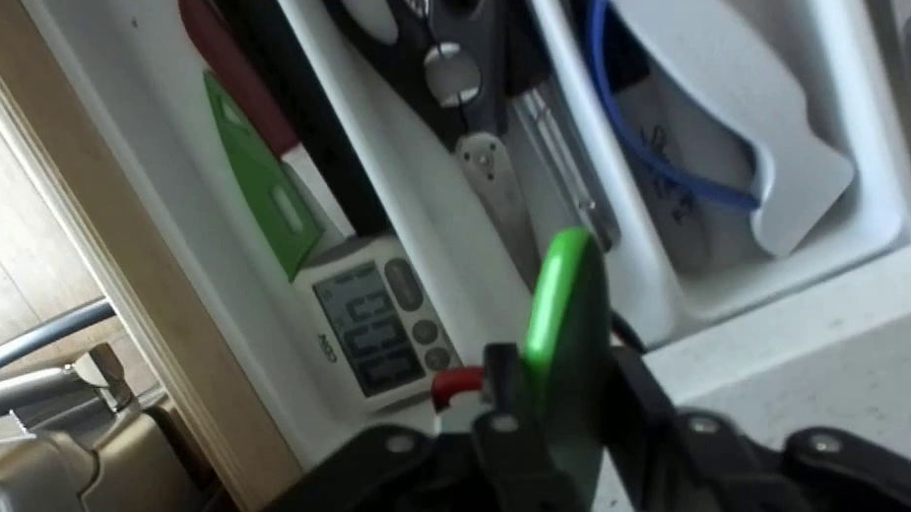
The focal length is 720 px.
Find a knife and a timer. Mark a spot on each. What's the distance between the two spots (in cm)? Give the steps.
Knife: pixel (209, 34), depth ≈ 32.8 cm
Timer: pixel (379, 337), depth ≈ 35.7 cm
Difference across the image ≈ 15.7 cm
Depth difference = 35.7 - 32.8 = 2.9 cm
Distance = √(difference across the image² + depth difference²) = √(15.7² + 2.9²) = 16.0 cm
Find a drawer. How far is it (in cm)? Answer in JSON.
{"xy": [95, 22], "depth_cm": 32.3}
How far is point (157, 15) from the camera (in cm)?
33.3
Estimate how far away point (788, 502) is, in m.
0.099
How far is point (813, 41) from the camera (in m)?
0.284
